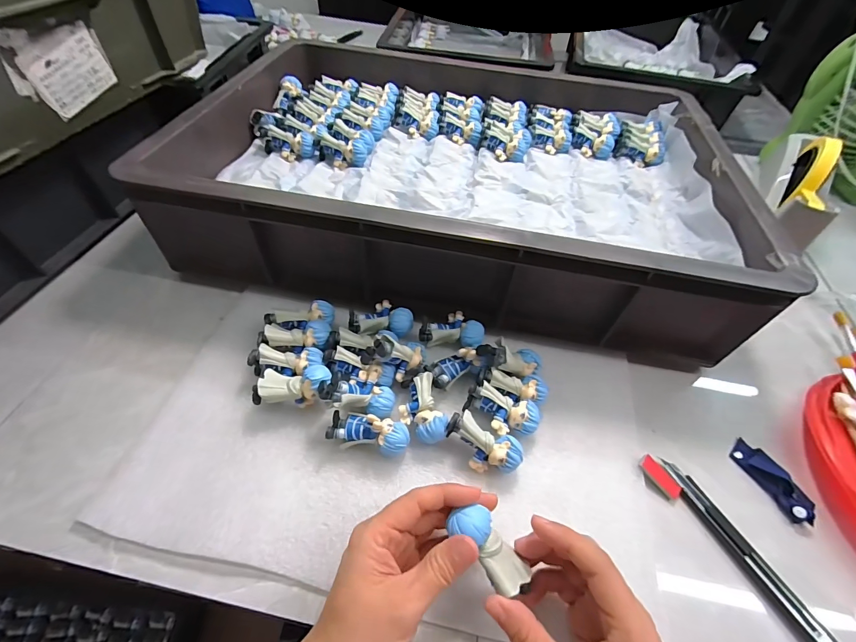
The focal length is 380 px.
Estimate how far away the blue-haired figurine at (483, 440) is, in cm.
30.5
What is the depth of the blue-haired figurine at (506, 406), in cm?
32.5
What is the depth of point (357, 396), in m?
0.299
